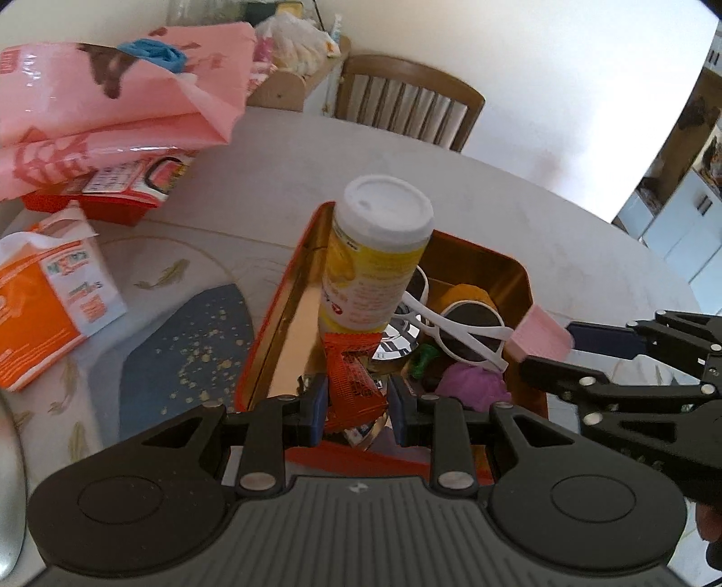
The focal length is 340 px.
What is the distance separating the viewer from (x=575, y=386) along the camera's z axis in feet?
0.428

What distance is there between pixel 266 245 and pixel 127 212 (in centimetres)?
15.0

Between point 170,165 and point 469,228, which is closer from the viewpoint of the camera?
point 170,165

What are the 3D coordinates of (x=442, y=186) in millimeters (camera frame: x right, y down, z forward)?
(116, -155, 429)

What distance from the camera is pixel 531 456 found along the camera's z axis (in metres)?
0.062

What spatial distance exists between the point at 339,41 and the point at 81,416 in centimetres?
106.1

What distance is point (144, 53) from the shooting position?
194 mm

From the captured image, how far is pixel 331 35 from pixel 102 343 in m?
0.915

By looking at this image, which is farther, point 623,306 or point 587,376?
point 623,306

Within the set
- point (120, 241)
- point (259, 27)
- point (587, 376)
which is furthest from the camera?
point (259, 27)

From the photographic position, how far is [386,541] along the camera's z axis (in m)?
0.044

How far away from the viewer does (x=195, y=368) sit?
21.7cm

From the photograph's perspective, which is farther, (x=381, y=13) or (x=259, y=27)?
(x=381, y=13)

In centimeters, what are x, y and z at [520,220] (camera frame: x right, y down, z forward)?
(23.2, -11.4, 43.0)

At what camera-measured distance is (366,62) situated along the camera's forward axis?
0.828m

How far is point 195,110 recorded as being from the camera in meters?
0.184

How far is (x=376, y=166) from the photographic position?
1.397 ft

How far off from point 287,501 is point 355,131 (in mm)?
523

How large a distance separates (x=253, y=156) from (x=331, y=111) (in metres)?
0.648

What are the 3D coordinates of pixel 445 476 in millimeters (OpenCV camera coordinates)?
(18, 35, 60)

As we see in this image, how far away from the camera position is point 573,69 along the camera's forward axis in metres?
0.762

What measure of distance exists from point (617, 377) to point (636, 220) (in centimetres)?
282.2

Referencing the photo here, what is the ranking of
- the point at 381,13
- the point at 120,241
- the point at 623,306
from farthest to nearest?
the point at 381,13, the point at 623,306, the point at 120,241
